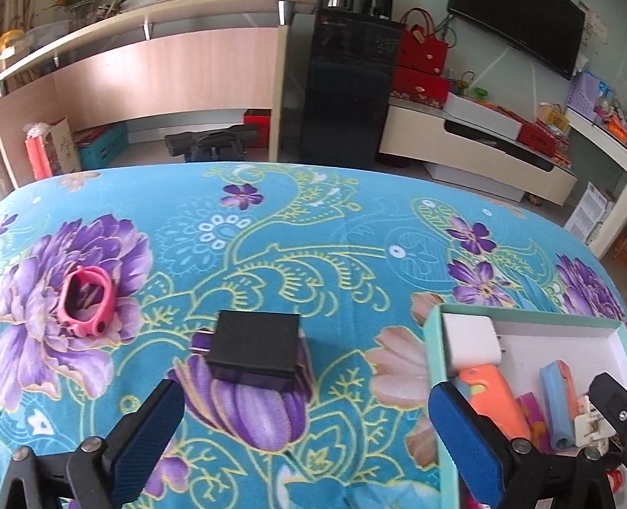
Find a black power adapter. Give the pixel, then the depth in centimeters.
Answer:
[255,345], 15.3 centimeters

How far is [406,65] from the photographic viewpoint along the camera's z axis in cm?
110.5

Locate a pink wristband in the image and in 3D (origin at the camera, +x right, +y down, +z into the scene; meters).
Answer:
(85, 305), at (-0.181, 0.033, 0.180)

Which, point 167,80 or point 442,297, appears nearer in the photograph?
point 442,297

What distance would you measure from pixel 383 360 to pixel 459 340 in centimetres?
5.3

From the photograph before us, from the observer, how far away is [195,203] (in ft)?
0.891

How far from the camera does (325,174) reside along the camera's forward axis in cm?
33.2

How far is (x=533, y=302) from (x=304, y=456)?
0.262m

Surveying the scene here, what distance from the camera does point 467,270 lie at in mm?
254

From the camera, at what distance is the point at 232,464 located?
0.401 ft

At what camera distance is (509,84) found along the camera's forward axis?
122.6cm

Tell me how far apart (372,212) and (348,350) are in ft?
0.499

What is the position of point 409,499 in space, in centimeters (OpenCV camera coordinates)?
(5.6, 13.2, 11.4)

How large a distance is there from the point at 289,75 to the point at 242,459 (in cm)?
141.3

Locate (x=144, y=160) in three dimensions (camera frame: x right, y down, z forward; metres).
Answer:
(-0.813, -0.488, 1.223)

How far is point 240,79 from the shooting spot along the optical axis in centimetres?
109.6

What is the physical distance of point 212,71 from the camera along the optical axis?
41.35 inches

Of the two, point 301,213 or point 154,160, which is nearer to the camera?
point 301,213

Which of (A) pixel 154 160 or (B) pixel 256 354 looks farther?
(A) pixel 154 160

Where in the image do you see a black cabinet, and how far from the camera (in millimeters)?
(346, 87), 1000 millimeters
